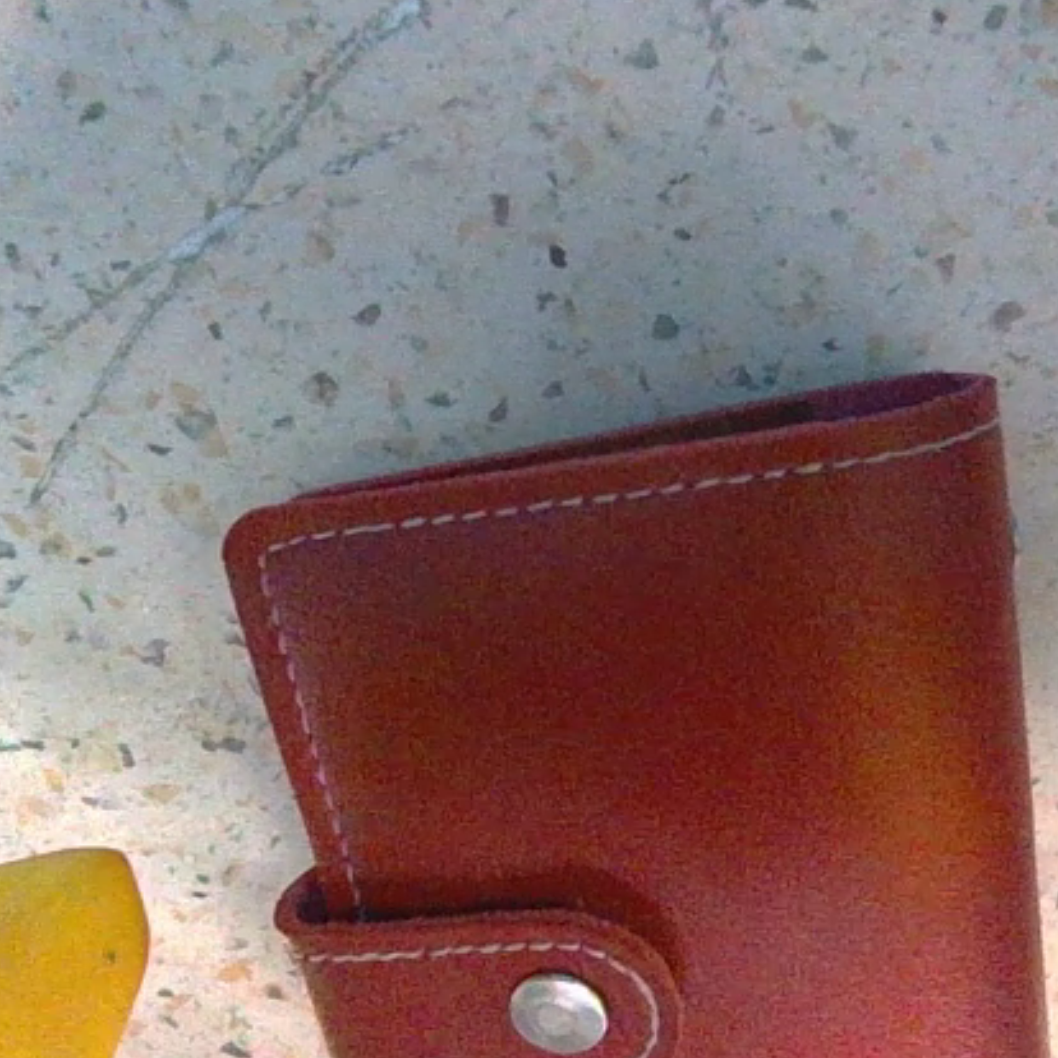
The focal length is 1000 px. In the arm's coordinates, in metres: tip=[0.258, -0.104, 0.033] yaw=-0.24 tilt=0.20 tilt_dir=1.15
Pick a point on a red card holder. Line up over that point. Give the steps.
Red card holder: pixel (645, 709)
Where the gripper would land: (625, 891)
Error right in the picture ~ 0.003 m
Error up in the picture ~ 0.019 m
Picture right, in the arm's axes = (cos(yaw), sin(yaw)) = (cos(-0.24), sin(-0.24)) = (0.971, -0.238)
Picture up, in the arm's axes = (-sin(yaw), cos(yaw)) = (0.238, 0.971)
Move = error right * picture right + error up * picture up = 0.003 * (0.971, -0.238) + 0.019 * (0.238, 0.971) = (0.007, 0.018) m
New position = tip + move = (0.258, -0.104) + (0.007, 0.018) = (0.265, -0.086) m
Distance to move = sqrt(0.007**2 + 0.018**2) = 0.019 m
Lined up already (within 0.02 m)? 0.019 < 0.02, so yes
